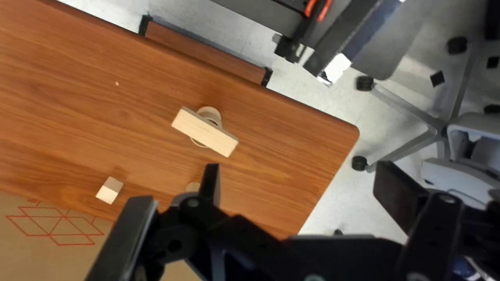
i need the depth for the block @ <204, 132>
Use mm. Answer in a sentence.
Relative to the camera, the block @ <204, 132> sits at a depth of 386 mm.

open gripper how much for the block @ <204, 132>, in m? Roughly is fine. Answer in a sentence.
The real width of the block @ <204, 132> is roughly 0.03 m.

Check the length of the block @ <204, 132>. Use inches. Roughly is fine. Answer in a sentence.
Judging from the image, the block @ <204, 132> is about 4 in long.

